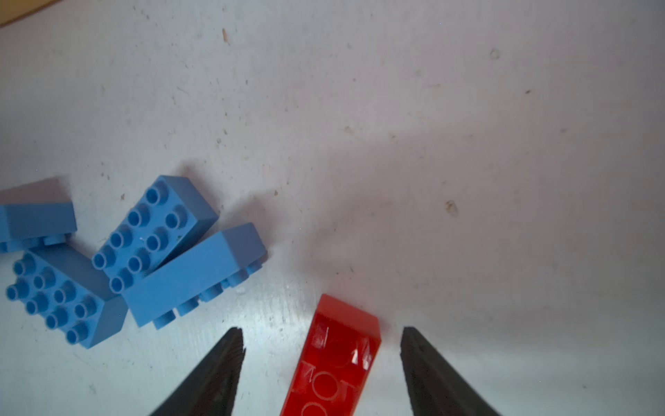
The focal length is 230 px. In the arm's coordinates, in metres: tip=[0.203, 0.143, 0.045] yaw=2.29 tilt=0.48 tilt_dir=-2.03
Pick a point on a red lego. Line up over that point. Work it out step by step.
Red lego: at (338, 360)
Spot straight below the gripper: (323, 322)
Gap right in the image ≈ 0.007 m
Gap up in the image ≈ -0.017 m
Image right, in the arm's axes = (cos(yaw), sin(yaw)) = (cos(2.29), sin(2.29)) = (-0.659, 0.752)
Image up, in the arm's axes = (-sin(yaw), cos(yaw)) = (-0.752, -0.659)
Move = gap right · image right + gap up · image up = 0.007 · (-0.659, 0.752) + (-0.017) · (-0.752, -0.659) = (0.008, 0.016) m
Goal = tip + move = (0.203, 0.143) + (0.008, 0.016) = (0.211, 0.159) m
Length of the move = √(0.008² + 0.016²) = 0.018 m
Lined up already (within 0.02 m)? 0.018 < 0.02, so yes
